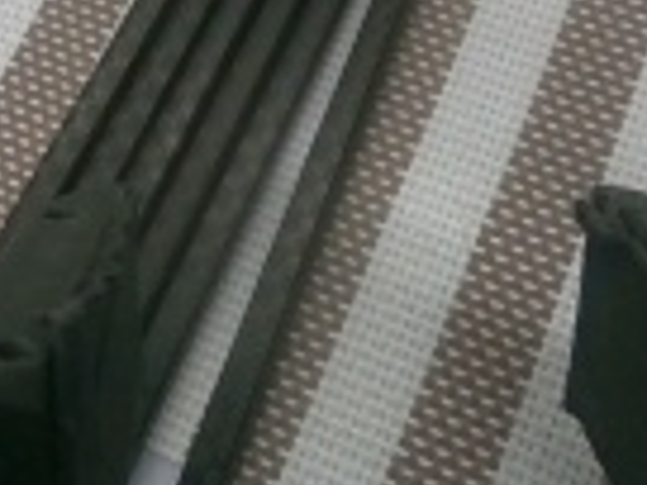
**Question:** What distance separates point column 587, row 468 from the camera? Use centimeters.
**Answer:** 12.3 centimeters.

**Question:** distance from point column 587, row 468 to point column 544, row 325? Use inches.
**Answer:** 0.7 inches.

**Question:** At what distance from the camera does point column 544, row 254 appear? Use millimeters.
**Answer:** 130 millimeters.

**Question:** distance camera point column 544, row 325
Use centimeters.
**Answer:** 12.8 centimeters.

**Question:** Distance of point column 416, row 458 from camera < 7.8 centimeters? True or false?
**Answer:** False.

